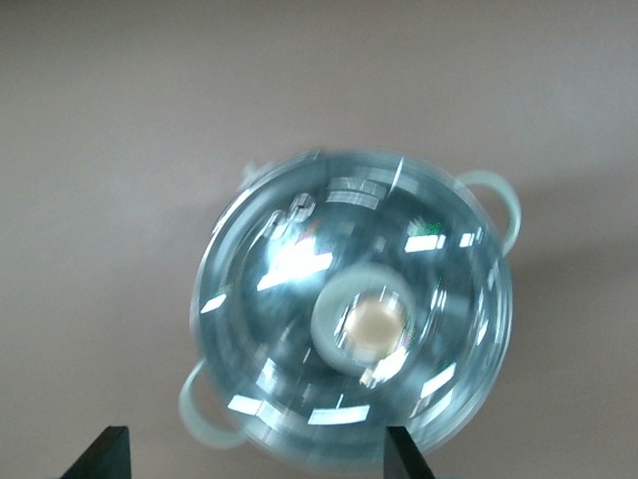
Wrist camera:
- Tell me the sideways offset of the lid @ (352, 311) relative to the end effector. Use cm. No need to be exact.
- 7 centimetres right.
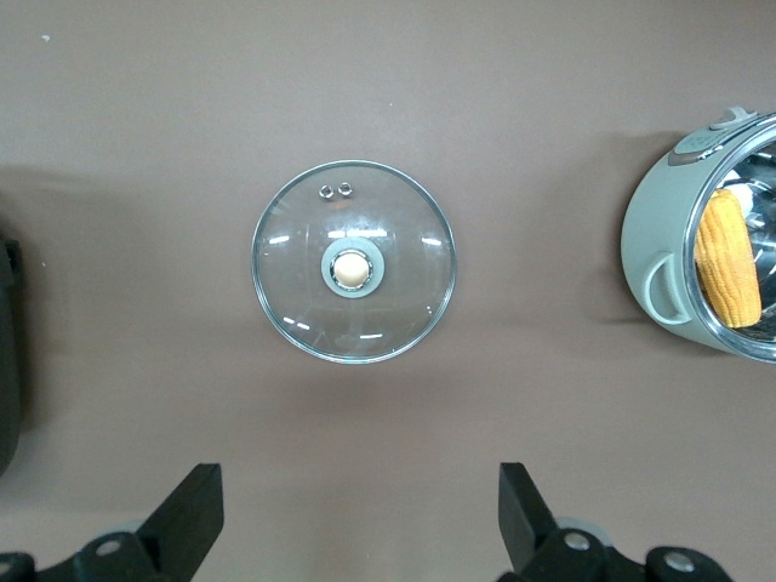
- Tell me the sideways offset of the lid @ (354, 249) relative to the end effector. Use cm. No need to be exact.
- 3 centimetres left.
